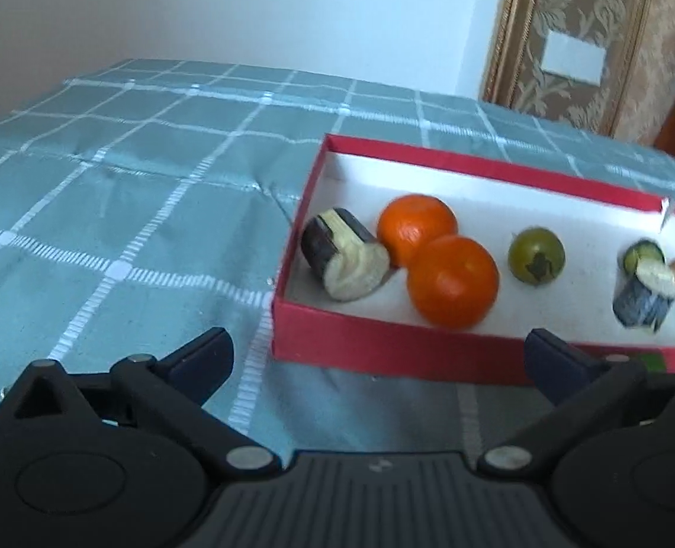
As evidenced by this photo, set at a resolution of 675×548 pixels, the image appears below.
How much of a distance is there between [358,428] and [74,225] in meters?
0.204

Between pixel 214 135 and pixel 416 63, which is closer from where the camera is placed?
pixel 214 135

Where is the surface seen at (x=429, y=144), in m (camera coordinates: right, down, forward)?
(0.091, -0.128, 0.420)

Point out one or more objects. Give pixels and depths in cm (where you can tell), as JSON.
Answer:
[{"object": "eggplant chunk", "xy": [341, 258], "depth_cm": 20.1}, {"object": "cucumber stub", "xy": [642, 255]}, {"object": "green tomato", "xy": [537, 255], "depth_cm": 22.6}, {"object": "red box", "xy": [392, 344], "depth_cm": 16.8}]

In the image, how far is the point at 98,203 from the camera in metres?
0.259

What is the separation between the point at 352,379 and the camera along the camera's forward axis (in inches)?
7.11

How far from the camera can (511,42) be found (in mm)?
715

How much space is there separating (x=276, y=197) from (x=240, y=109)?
194 millimetres

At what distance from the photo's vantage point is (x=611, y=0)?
0.680 meters

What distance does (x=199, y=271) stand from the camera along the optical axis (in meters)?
0.221

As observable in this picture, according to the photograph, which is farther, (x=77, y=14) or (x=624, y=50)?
(x=624, y=50)

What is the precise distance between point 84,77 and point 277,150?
367mm

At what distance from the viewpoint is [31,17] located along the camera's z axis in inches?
24.00

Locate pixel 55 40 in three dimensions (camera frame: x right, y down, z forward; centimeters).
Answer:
(-58.0, -43.8, 65.7)

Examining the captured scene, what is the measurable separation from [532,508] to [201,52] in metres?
0.876

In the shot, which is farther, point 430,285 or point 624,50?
point 624,50

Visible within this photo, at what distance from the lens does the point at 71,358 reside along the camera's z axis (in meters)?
0.164

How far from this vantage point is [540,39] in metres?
0.724
